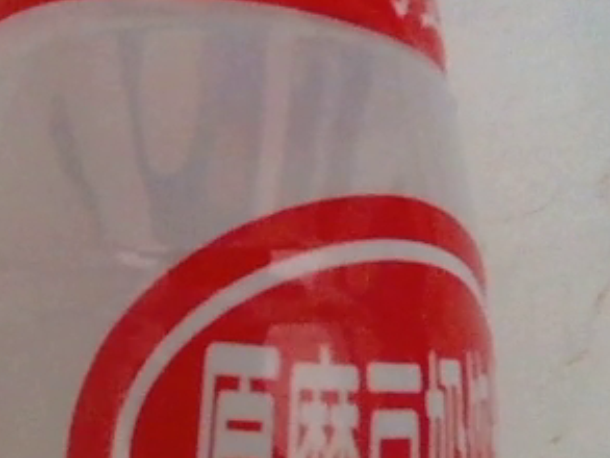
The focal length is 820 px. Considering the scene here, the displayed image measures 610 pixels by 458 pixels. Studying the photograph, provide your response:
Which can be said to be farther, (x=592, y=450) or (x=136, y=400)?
(x=592, y=450)

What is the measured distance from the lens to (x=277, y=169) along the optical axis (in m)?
0.064

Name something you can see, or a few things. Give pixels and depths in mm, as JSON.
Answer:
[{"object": "red oval label", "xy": [221, 348], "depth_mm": 59}]

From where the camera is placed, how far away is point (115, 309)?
0.192 ft

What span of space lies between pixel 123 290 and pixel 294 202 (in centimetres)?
1.5

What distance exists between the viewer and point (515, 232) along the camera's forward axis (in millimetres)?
122

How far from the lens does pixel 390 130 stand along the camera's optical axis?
72 millimetres

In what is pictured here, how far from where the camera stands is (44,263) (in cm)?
6.0

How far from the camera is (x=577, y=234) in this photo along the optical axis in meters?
0.124

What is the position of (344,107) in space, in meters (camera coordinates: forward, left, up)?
(0.069, -0.003, 0.010)

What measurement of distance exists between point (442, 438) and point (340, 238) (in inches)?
0.70

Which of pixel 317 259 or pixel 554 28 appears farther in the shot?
pixel 554 28

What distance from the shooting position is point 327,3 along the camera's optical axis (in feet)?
0.234

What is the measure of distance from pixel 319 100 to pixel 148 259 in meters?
0.019

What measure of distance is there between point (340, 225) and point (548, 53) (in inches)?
2.79

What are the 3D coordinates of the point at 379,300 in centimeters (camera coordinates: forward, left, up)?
(6.5, -0.6, -0.6)

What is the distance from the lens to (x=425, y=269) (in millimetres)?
69
